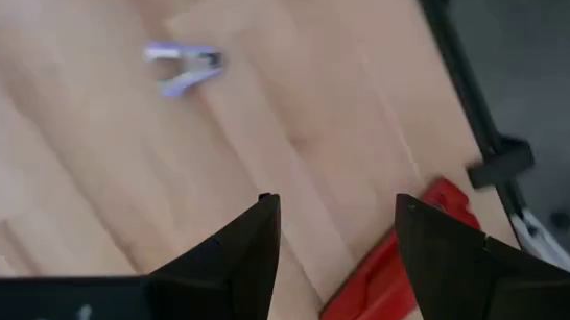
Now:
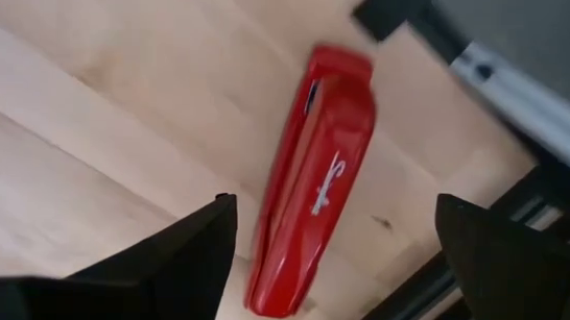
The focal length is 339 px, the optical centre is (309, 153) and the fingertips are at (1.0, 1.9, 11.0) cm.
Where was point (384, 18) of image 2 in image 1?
[485, 178]
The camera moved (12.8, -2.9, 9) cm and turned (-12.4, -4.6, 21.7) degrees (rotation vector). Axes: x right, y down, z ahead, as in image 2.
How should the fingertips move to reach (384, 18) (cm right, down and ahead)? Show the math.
In image 1: (485, 178)
Lens distortion: small
With the camera's turn undone = (485, 178) rotated by (12.4, 4.6, -21.7) degrees = (509, 27)
Disparity in x = 509 - 384 = 125 px
Pixels from centre = 509 - 309 = 200 px
Depth = (focal length × move right - pixels from centre × move ahead) / disparity = (339 × 12.8 - 200 × 9) / 125 = (4339.2 - 1800) / 125 = 2539.2 / 125 = 20.3 cm
Right of the camera = (x - centre x) × depth / focal length = (384 - 309) × 20.3 / 339 = 4.5 cm
Down from the camera = (y - centre y) × depth / focal length = (18 - 153) × 20.3 / 339 = -8.1 cm
Offset = (right, down, depth) - fingertips = (4.5, -8.1, 20.3) - (1.0, 1.9, 11.0) = (3.5, -10.0, 9.3) cm
Between the fingers? no
